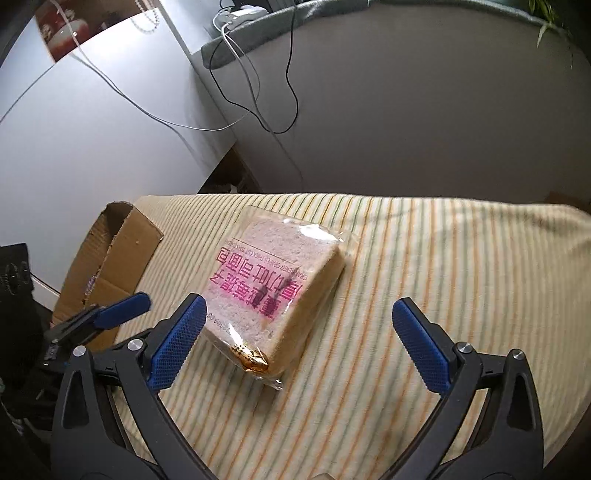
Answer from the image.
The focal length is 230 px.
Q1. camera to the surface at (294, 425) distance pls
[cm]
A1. 11.3 cm

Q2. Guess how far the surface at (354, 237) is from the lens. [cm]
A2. 18.1 cm

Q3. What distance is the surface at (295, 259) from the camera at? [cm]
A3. 15.3 cm

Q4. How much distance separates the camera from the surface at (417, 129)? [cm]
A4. 40.9 cm

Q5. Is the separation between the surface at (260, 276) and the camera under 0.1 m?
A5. No

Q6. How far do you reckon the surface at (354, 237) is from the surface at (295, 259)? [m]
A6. 0.057 m

